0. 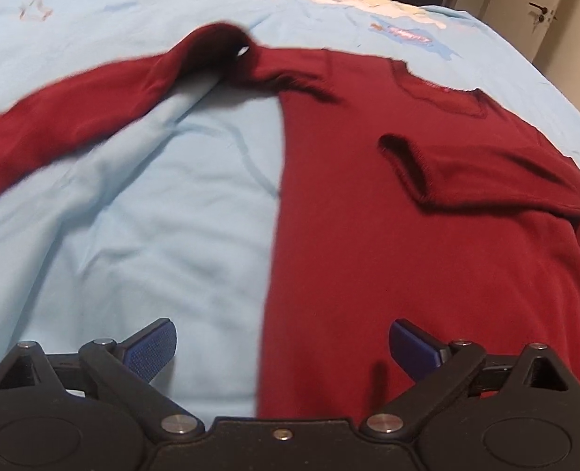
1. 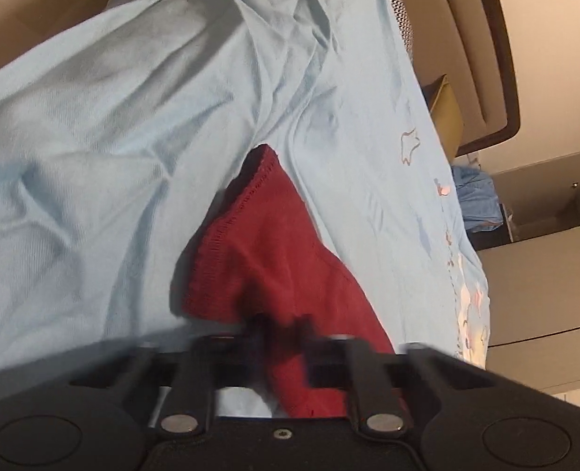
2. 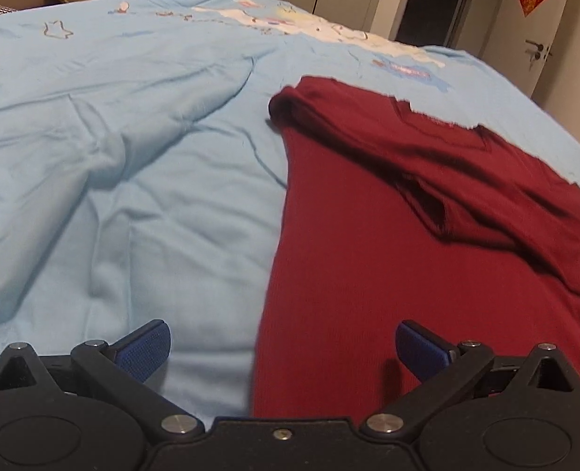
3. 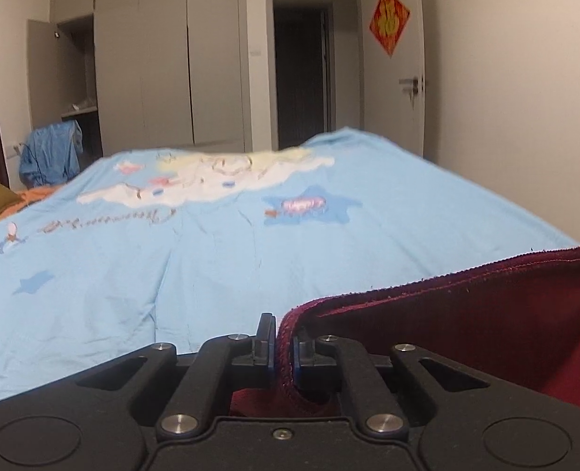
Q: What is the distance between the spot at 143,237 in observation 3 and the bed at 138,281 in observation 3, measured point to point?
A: 230 millimeters
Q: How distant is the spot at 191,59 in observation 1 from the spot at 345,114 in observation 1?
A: 193 millimeters
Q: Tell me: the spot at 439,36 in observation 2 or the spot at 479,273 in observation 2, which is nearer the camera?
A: the spot at 479,273 in observation 2
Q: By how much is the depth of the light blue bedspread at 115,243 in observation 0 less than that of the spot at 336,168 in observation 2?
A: 94 millimeters
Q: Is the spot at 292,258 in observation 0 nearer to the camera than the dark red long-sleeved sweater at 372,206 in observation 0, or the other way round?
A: the spot at 292,258 in observation 0
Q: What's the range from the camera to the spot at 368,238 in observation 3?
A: 714 millimeters
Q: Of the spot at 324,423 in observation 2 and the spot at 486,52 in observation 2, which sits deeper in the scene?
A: the spot at 486,52 in observation 2
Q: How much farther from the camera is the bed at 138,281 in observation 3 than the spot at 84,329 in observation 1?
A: 482 millimeters
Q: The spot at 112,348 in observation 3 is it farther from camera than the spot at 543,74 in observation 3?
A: no
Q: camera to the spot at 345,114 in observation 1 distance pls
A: 301 millimeters
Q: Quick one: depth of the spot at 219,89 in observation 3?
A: 2712 millimeters
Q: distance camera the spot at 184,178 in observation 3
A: 1293 millimeters
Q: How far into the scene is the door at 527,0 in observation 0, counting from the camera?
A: 1625 millimeters
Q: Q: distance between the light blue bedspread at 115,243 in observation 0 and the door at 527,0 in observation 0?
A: 2841 millimeters
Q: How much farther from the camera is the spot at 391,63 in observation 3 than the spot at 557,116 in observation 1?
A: 533 millimeters
